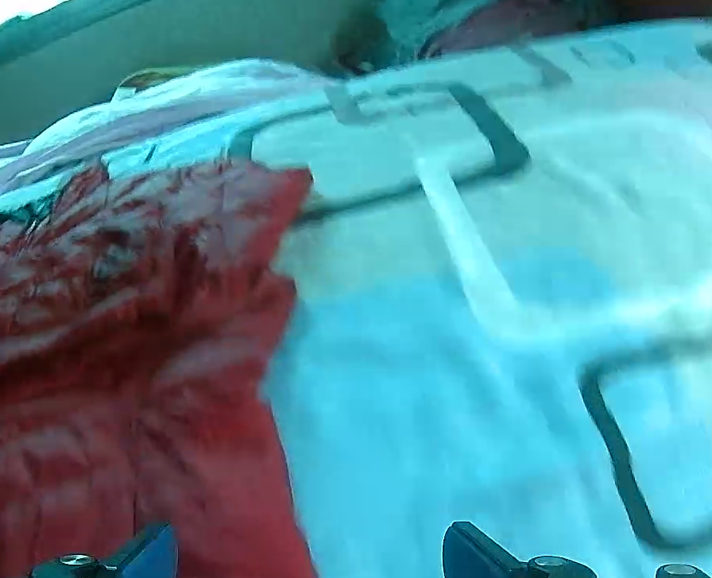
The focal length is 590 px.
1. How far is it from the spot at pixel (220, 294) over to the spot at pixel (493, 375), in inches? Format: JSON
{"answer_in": 6.0}
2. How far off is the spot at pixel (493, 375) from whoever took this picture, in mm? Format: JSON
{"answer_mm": 267}
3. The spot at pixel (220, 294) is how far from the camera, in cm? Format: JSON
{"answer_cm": 32.0}
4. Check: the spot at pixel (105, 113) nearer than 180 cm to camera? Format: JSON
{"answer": true}
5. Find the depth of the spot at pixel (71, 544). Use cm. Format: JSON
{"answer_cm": 20.9}
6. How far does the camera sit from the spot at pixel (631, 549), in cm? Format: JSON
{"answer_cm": 18.5}
